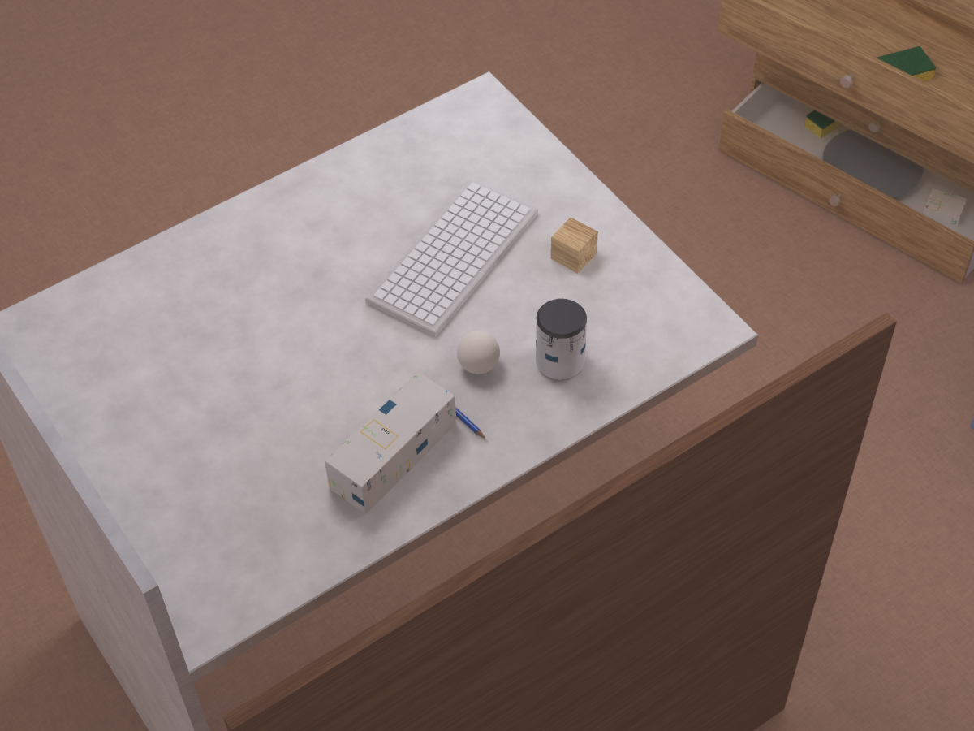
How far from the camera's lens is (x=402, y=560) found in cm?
333.6

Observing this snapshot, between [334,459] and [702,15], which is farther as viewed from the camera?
[702,15]

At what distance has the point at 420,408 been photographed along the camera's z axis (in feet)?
7.664

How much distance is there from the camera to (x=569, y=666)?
2322 millimetres

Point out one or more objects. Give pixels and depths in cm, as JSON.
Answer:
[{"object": "cube", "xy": [574, 244], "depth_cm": 254.3}, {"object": "can", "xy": [561, 339], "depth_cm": 236.6}]

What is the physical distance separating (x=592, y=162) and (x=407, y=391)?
5.819ft

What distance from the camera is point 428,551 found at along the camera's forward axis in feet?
10.983

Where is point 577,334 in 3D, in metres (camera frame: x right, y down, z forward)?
(0.131, -0.045, 2.369)

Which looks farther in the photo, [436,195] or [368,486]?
[436,195]

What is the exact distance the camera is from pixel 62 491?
2.237 meters

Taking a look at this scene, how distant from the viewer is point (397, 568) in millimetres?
3326

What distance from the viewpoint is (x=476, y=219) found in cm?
262.6

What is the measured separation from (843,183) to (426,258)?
154.2cm

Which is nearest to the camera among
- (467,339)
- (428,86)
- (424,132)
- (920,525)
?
(467,339)

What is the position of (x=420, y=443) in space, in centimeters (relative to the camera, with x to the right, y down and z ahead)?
(-9.4, 11.1, 233.8)

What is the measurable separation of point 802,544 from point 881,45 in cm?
147.8

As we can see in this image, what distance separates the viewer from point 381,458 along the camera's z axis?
89.96 inches

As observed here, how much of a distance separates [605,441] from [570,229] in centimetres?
102.3
